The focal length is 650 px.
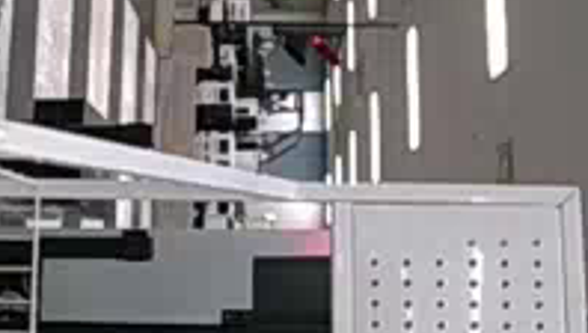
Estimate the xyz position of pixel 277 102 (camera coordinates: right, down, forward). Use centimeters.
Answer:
(-25.5, -85.4, 876.4)

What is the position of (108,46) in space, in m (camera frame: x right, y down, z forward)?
(-1.375, -0.889, 4.632)

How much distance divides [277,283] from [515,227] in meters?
1.019

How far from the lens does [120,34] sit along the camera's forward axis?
5069 millimetres

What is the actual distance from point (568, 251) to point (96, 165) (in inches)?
14.83

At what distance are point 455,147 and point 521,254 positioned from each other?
4.953 metres

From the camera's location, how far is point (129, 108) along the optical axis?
5368 millimetres

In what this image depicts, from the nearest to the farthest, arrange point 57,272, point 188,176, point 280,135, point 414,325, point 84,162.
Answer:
point 84,162, point 188,176, point 414,325, point 57,272, point 280,135

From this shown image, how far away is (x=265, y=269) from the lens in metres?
1.515

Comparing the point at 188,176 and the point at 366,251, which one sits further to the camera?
the point at 366,251

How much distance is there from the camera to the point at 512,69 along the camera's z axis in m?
4.299

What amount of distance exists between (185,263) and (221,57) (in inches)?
276.32

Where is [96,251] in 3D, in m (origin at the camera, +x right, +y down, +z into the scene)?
(-0.531, 0.227, 1.665)

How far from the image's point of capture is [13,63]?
2.879 m

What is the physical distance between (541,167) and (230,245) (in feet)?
7.627

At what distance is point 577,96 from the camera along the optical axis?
134.00 inches

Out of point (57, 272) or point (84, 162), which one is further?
point (57, 272)

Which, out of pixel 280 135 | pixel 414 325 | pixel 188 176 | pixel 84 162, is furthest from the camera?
pixel 280 135

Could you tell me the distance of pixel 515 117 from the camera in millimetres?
4180

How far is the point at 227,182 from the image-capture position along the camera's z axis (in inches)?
17.39

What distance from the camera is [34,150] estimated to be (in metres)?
0.301

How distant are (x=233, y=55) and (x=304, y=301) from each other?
7.595 m

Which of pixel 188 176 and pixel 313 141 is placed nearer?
pixel 188 176
